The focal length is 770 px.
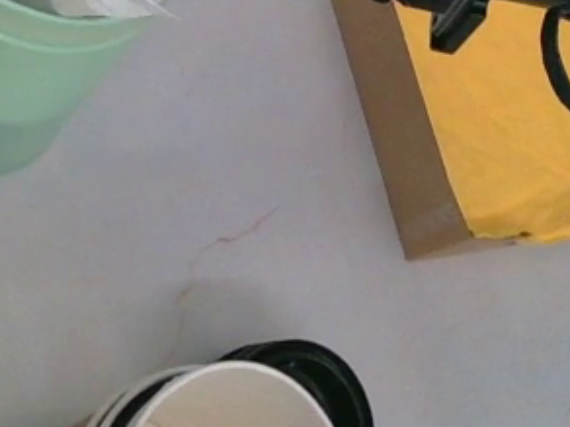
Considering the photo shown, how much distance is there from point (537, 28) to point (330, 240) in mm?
254

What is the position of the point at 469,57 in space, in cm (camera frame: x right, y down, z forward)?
(12.9, -11.0, 54.1)

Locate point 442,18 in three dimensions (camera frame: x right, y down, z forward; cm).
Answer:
(6.1, -7.6, 29.7)

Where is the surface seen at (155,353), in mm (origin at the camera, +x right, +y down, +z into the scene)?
(-66, 71, 393)

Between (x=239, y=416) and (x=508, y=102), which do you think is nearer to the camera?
(x=239, y=416)

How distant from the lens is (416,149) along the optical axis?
0.487m

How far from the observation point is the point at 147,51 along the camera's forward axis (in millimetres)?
444

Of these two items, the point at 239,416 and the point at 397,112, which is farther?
the point at 397,112

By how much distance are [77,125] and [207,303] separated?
11.9 cm

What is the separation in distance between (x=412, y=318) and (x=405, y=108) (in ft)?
0.438

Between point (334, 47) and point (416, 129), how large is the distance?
0.090 meters

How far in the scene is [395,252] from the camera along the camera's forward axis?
0.503 m

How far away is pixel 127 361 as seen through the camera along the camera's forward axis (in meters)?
0.384

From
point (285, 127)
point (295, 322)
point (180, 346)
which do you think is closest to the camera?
point (180, 346)

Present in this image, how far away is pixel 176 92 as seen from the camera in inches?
17.59

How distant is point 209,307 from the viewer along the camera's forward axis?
419mm

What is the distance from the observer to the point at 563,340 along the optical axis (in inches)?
22.30

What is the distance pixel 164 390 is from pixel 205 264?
0.584ft

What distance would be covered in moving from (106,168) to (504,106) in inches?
11.51

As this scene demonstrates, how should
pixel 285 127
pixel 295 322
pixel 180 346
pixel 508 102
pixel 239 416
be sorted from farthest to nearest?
pixel 508 102 > pixel 285 127 > pixel 295 322 > pixel 180 346 > pixel 239 416

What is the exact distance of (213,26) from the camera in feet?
1.563

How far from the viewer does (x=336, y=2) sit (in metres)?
0.535

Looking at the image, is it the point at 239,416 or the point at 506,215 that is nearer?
the point at 239,416
